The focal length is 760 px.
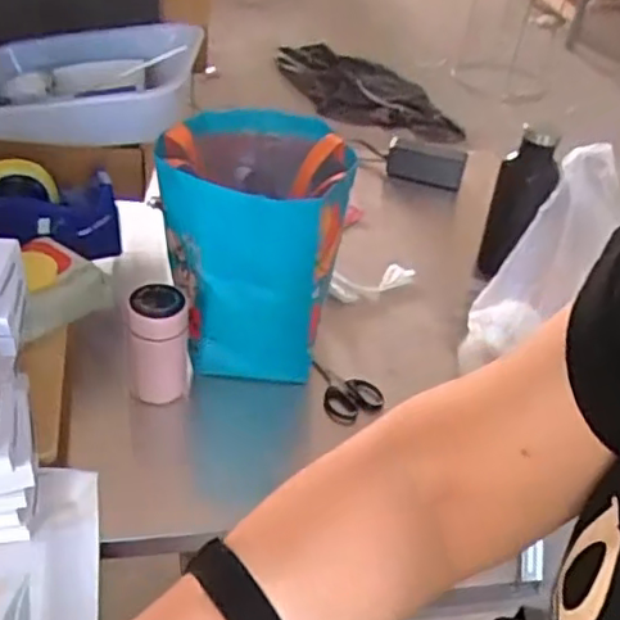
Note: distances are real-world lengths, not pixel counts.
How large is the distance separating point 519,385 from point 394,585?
0.358 feet

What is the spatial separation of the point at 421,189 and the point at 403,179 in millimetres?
36

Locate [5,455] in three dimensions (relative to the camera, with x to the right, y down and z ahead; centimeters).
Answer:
(-23.3, 11.1, 57.0)

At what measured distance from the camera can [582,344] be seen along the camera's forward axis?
12.30 inches

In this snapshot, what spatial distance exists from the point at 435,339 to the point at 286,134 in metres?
0.323

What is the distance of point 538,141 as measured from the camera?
40.19 inches

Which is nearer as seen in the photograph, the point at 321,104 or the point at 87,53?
the point at 87,53

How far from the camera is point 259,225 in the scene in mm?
762

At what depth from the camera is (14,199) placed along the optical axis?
863 mm

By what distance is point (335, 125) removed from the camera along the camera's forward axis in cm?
266.7

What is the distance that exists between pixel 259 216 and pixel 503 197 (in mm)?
466

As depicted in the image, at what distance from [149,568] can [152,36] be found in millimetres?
841

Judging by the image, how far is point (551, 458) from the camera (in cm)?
32.2

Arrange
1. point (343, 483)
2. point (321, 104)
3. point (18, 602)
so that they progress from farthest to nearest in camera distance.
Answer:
point (321, 104)
point (18, 602)
point (343, 483)

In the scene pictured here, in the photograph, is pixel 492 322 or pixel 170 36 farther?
pixel 170 36

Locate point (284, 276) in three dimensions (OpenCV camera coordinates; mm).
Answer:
(-28, -35, 811)

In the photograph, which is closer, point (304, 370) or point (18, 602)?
point (18, 602)

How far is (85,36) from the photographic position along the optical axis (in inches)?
46.14

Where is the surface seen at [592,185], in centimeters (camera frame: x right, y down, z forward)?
(33.4, -14.7, 92.5)

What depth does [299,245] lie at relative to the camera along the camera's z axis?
78.7 centimetres

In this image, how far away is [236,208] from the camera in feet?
2.468

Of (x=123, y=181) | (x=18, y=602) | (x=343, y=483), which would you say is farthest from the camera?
(x=123, y=181)

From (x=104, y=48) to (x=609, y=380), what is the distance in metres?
1.075
